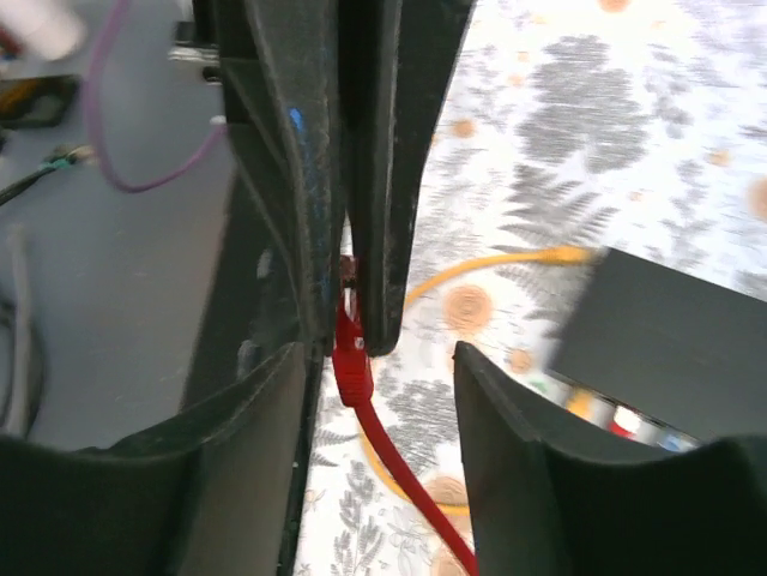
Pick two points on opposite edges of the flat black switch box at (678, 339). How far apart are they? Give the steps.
Real span ≈ 9.7 cm
Opposite edges: (651, 417), (699, 280)
Apparent span = √((699 - 651)² + (417 - 280)²) = 145 px
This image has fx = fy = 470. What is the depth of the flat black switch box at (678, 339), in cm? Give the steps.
Distance = focal length × real span / apparent span = 470 × 9.7 / 145 = 31.4 cm
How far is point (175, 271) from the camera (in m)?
0.47
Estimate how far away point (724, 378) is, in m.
0.29
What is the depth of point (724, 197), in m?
0.35
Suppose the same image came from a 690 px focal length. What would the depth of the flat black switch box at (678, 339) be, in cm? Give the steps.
Distance = focal length × real span / apparent span = 690 × 9.7 / 145 = 46.2 cm
